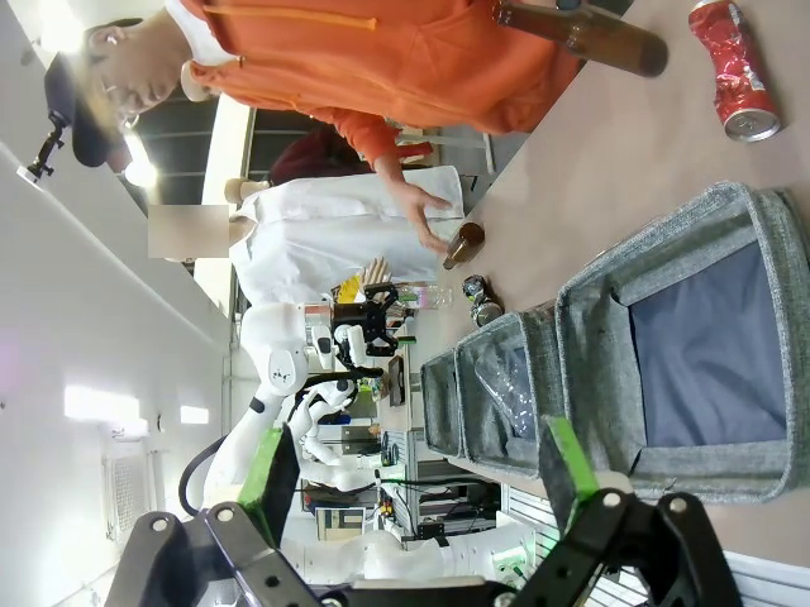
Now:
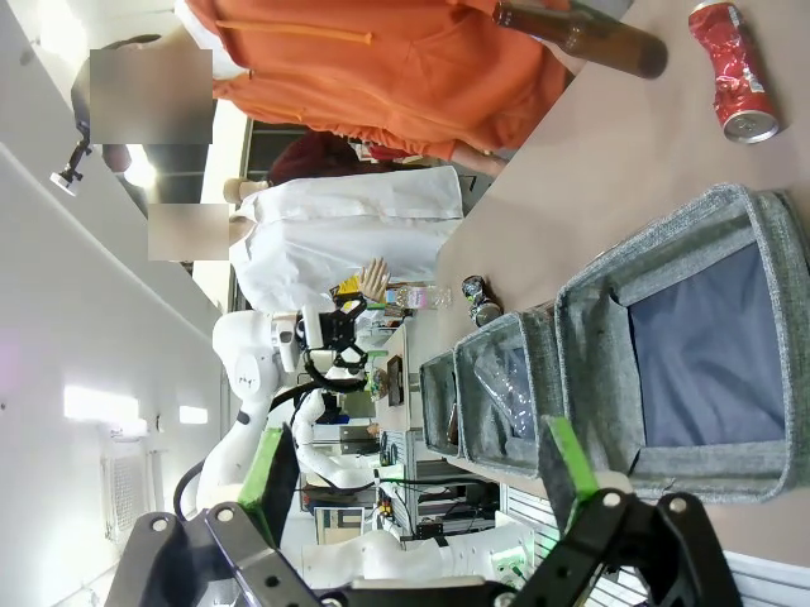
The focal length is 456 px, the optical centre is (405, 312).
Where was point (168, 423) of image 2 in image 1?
[169, 423]
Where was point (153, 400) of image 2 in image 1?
[154, 400]
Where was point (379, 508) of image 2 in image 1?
[380, 509]
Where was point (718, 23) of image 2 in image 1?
[718, 21]
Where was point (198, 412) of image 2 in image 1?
[199, 413]
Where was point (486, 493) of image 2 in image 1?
[487, 493]
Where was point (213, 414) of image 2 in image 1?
[214, 414]
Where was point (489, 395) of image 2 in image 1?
[489, 395]
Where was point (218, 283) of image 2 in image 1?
[219, 285]
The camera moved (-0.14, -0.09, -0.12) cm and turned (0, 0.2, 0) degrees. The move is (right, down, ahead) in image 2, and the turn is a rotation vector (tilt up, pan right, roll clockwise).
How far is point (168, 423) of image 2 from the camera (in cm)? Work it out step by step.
In image 1: (169, 423)
Lens distortion: too large to triangulate
Depth by eye ~ 345.2 cm
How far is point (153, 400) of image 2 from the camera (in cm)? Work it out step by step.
In image 1: (154, 400)
Lens distortion: too large to triangulate
Depth by eye ~ 323.2 cm
